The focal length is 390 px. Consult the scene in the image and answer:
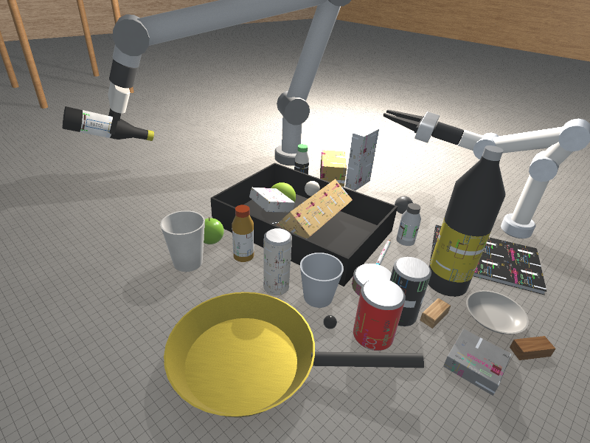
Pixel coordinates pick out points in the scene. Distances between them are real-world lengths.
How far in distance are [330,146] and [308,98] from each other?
1.955 feet

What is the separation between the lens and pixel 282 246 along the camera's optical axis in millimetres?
718

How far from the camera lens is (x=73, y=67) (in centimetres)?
219.8

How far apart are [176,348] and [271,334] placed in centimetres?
16.3

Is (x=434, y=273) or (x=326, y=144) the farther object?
(x=326, y=144)

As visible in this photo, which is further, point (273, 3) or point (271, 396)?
point (273, 3)

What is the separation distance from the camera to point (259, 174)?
1079 millimetres

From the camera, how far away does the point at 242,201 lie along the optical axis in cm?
105.8

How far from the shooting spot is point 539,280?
33.55 inches

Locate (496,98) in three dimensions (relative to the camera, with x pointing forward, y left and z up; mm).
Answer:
(2113, -1093, 666)

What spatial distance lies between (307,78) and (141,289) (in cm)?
76.1

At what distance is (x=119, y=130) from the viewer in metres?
1.093

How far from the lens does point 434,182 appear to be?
1.242 m

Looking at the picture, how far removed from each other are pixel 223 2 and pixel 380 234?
2.316ft

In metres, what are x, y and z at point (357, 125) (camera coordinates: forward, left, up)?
(1.643, -0.263, 0.403)

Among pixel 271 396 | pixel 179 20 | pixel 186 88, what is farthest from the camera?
pixel 186 88

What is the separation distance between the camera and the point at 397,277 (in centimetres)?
68.7

